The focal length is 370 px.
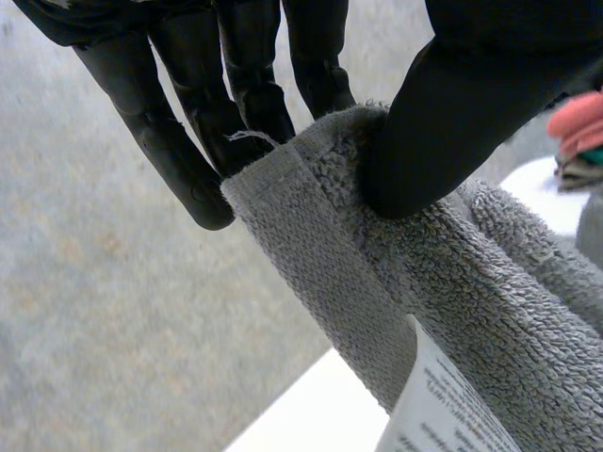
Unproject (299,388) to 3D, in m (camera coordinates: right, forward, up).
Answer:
(-0.006, 0.686, -0.297)

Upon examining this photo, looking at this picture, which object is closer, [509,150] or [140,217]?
[140,217]

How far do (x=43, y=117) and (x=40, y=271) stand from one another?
24.6 cm

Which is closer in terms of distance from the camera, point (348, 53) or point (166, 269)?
point (166, 269)

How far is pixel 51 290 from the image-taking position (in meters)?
0.579

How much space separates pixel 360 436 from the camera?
50.0 centimetres

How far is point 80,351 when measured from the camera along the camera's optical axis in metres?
0.588

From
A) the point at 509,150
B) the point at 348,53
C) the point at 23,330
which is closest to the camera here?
the point at 23,330

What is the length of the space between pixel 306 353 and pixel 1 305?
1.675 feet

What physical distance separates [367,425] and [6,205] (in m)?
0.630

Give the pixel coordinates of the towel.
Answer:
(490, 283)

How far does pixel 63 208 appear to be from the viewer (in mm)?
590

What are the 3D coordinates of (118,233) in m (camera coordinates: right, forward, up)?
(-0.309, 0.617, -0.007)

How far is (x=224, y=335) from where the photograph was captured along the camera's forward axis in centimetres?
67.1

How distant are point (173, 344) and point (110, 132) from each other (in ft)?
1.238

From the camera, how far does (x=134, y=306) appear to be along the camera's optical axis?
0.620 m

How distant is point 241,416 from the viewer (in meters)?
0.673

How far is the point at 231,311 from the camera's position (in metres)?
0.677

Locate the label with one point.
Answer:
(443, 414)
